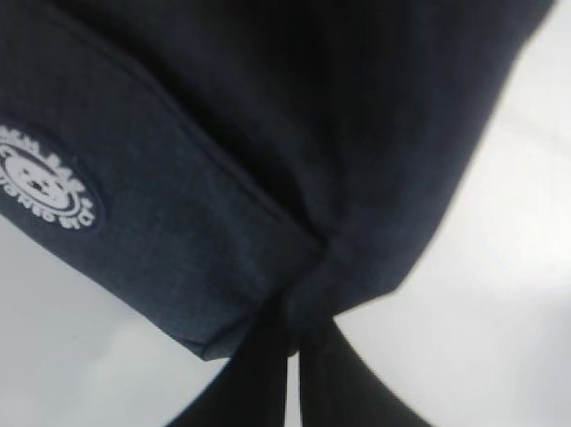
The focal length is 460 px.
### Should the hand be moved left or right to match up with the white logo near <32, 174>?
Left.

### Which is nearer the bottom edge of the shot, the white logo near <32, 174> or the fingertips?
The fingertips.

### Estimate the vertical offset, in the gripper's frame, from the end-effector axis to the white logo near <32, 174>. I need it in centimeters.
Up by 4.3 cm.

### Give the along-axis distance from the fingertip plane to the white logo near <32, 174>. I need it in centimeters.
Approximately 1.1 cm.

